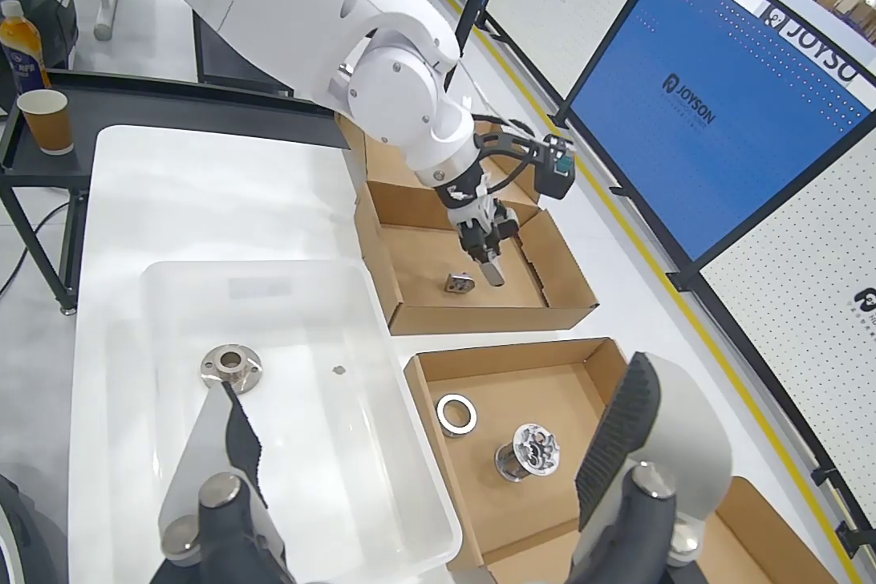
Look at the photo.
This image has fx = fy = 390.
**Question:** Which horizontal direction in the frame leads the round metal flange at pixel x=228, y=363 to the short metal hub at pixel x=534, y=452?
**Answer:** right

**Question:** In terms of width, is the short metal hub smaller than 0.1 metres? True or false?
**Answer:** true

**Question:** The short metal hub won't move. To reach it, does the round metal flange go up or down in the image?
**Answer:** down

